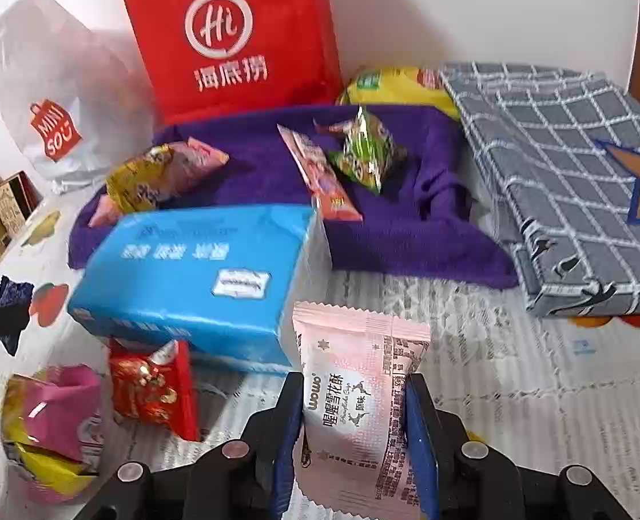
- Which is farther out, the red packet located at (154, 385) or the folded grey checked cloth located at (605, 179)?
A) the folded grey checked cloth
B) the red packet
- A
- Please tell me the depth of the pale pink snack packet located at (362, 408) as seen from the camera.
A) 162 millimeters
B) 108 millimeters
- B
- Need depth of the point at (464, 27) from the camera.
A) 371 millimeters
B) 773 millimeters
- A
- Quick one: the point at (370, 107) or the point at (406, 298), which is farther out from the camera?
A) the point at (370, 107)
B) the point at (406, 298)
- A
- How far is the folded grey checked cloth located at (605, 179) located from the pale pink snack packet located at (362, 408)?
A) 144 millimeters
B) 298 millimeters
C) 34 millimeters
D) 70 millimeters
- B
- What distance separates the point at (419, 206) from the camera?
A) 114 millimeters
B) 246 millimeters
- B
- What's the camera depth reading for the point at (194, 320)?
A) 106 millimeters
B) 226 millimeters
C) 155 millimeters
D) 331 millimeters
- C
